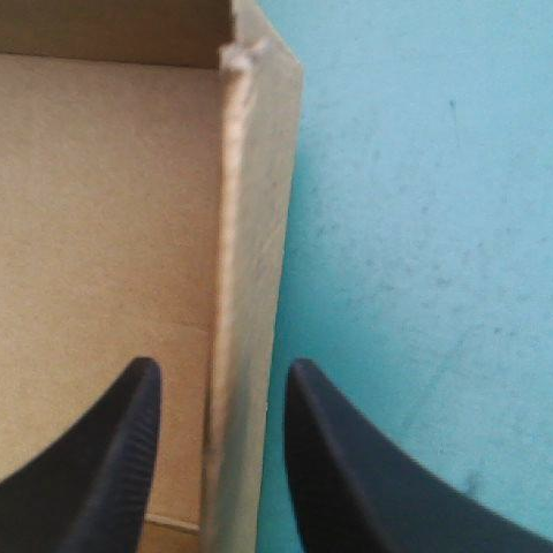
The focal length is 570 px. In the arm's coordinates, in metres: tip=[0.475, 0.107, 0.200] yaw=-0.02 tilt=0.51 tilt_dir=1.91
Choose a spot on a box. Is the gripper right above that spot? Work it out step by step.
Box: pixel (72, 166)
Where the gripper would land: (268, 360)
Gap right in the image ≈ -0.079 m
Gap up in the image ≈ 0.076 m
Image right, in the arm's axes = (cos(yaw), sin(yaw)) = (cos(-0.02), sin(-0.02)) = (1.000, -0.020)
Image up, in the arm's axes = (-sin(yaw), cos(yaw)) = (0.020, 1.000)
Move = gap right × image right + gap up × image up = -0.079 × (1.000, -0.020) + 0.076 × (0.020, 1.000) = (-0.077, 0.078) m
Target = tip + move = (0.475, 0.107) + (-0.077, 0.078) = (0.398, 0.185) m
Length of the move = √((-0.077)² + 0.078²) = 0.110 m
Lined up (within 0.02 m)? 0.110 ≥ 0.02, so no
